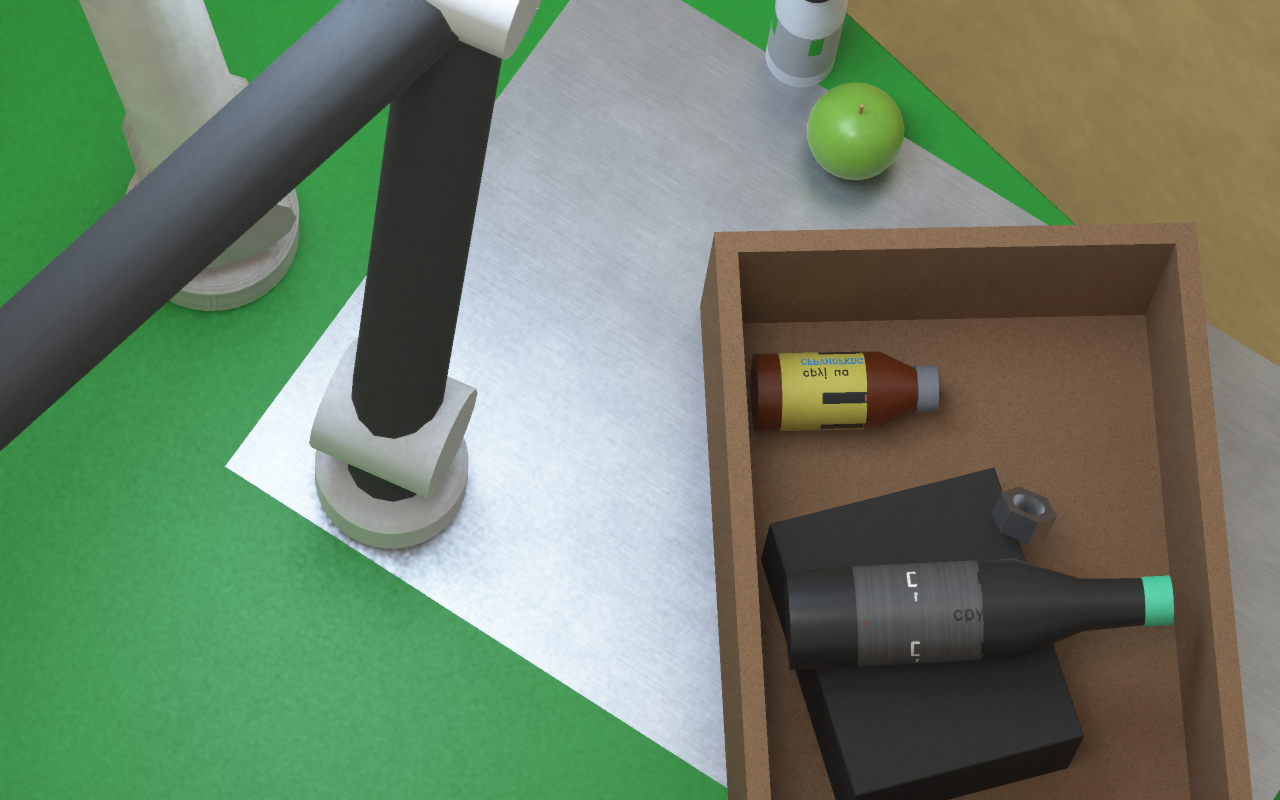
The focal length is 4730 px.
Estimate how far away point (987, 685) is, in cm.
287.0
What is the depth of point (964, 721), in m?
2.861
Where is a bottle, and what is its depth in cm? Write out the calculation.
Pixel: (954, 611)
Edges: (785, 620), (1173, 600)
Span in the image = √((1173 − 785)² + (620 − 600)²) = 389 px
True span ≈ 23.4 cm
Depth = focal length × true span / span in the image = 4730 × 23.4 / 389 = 284.5 cm
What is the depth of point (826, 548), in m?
2.895
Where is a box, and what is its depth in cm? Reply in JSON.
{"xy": [924, 704], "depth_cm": 286.3}
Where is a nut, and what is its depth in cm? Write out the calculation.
Pixel: (1024, 515)
Edges: (996, 503), (1051, 526)
Span in the image = √((1051 − 996)² + (526 − 503)²) = 60 px
True span ≈ 3.6 cm
Depth = focal length × true span / span in the image = 4730 × 3.6 / 60 = 283.8 cm
